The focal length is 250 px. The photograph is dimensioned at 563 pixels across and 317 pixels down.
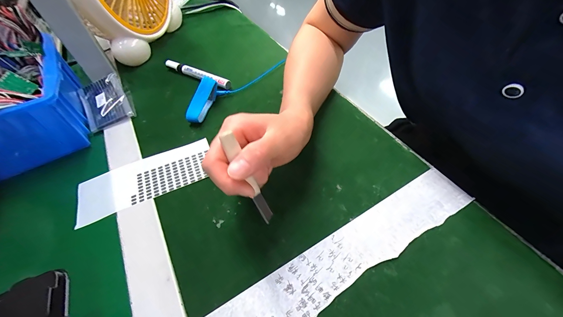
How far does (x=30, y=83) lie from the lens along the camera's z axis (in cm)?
31.8

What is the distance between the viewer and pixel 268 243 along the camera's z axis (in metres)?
0.244

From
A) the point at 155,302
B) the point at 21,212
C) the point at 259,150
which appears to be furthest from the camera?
the point at 21,212

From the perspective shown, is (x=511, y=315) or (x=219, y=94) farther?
(x=219, y=94)

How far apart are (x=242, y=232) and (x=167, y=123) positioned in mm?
209

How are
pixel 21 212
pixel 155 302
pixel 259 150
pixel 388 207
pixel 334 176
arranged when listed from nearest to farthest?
pixel 259 150 → pixel 155 302 → pixel 388 207 → pixel 334 176 → pixel 21 212

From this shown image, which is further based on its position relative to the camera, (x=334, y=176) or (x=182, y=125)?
(x=182, y=125)

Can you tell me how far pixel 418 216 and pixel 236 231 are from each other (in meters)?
0.188

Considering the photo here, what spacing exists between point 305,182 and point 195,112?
18.4 centimetres

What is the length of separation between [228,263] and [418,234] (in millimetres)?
186

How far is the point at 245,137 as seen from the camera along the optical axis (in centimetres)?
21.1

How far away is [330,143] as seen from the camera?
318 mm

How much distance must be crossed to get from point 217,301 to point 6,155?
310 mm

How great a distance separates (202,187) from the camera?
0.289 meters

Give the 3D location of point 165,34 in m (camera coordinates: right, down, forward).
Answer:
(-0.245, -0.260, 0.516)

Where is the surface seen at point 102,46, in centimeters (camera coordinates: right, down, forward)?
(-35.6, -22.3, 48.8)

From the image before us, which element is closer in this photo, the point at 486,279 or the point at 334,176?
the point at 486,279

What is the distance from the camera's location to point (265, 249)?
24.0 cm

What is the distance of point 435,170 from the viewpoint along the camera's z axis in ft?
0.927

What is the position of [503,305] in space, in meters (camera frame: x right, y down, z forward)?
(0.180, 0.120, 0.200)

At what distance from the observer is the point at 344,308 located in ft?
0.676

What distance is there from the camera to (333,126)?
33.7 centimetres

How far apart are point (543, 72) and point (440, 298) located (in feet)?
0.601
